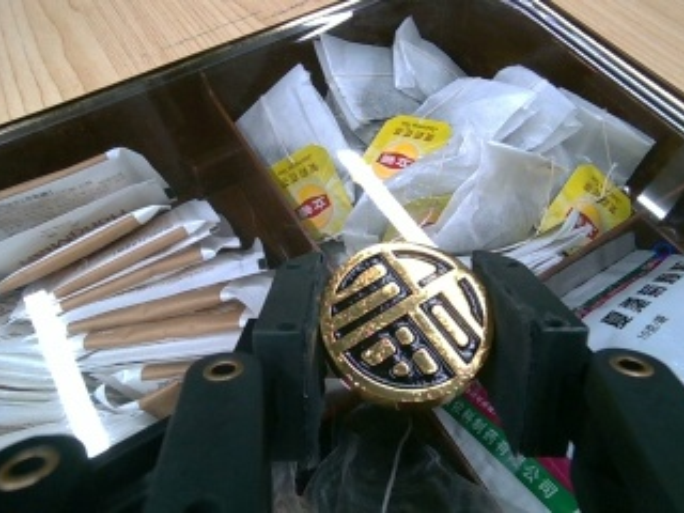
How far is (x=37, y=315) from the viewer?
139mm

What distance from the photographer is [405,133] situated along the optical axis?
6.42 inches

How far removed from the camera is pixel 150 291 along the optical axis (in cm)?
14.1

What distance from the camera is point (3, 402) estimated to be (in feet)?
0.369

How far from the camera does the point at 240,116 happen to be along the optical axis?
183 mm

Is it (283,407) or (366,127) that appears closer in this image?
(283,407)

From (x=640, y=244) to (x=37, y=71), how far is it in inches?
12.13

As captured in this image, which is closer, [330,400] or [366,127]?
[330,400]

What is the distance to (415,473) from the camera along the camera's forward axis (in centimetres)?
9.9

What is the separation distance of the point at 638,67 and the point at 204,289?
0.161m

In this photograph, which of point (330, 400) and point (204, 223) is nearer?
point (330, 400)

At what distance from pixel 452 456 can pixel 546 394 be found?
3.9 cm

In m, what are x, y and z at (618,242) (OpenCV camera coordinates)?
(0.093, -0.005, 0.151)

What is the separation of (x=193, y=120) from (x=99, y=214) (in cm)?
5.0

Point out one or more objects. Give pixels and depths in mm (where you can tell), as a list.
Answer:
- tray (655, 137): 156 mm
- round gold-and-black knob (405, 323)

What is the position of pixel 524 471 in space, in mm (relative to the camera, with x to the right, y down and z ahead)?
(43, 51, 108)

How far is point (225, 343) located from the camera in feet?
0.402

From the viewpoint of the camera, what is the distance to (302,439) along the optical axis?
74 mm
